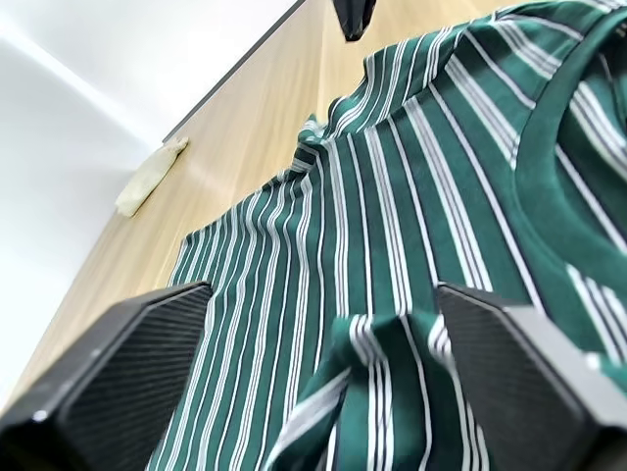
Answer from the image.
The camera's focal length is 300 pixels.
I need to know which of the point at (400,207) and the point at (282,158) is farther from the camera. the point at (282,158)
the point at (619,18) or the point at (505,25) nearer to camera the point at (619,18)
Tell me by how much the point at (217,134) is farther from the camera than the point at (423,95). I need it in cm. 32.5 cm
